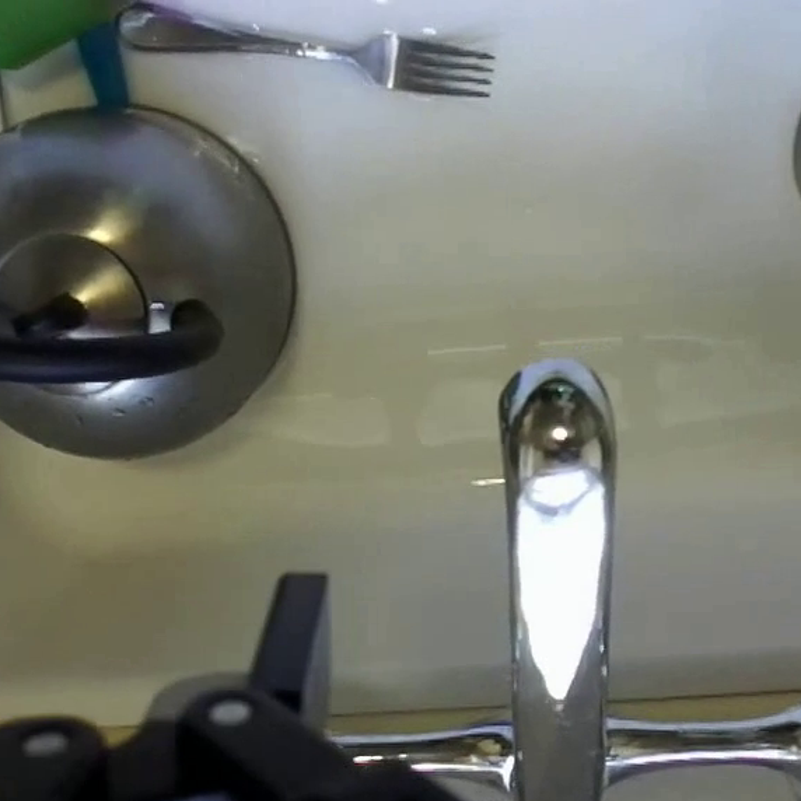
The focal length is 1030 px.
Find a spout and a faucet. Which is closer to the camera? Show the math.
Spout: at (558, 439), depth ≈ 24.8 cm
Faucet: at (551, 754), depth ≈ 30.4 cm
Comparison: 24.8 < 30.4
Answer: spout
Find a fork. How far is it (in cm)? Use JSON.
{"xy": [408, 63], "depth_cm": 55.5}
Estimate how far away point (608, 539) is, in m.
0.261
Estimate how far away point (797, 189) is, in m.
0.572
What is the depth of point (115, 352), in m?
0.411
